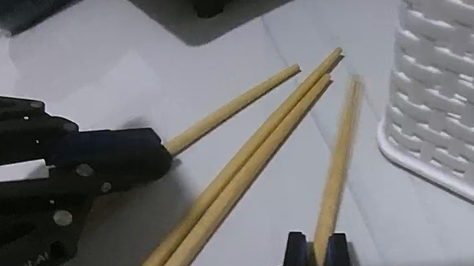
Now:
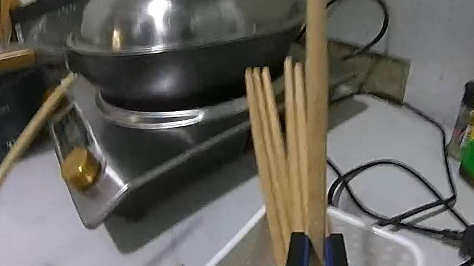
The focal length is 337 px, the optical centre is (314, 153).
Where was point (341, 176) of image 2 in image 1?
out of view
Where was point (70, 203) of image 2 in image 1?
[116, 23]
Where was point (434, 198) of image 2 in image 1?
out of view
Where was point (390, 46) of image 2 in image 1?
out of view
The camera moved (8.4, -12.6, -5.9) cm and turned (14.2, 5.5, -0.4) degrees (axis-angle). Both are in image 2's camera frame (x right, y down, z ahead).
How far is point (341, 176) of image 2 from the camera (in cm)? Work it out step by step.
Match in image 1: out of view, so can't triangulate
Depth ≈ 38.5 cm
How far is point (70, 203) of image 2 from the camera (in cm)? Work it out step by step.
Match in image 1: (116, 23)
Lens distortion: too large to triangulate
Depth ≈ 33.9 cm
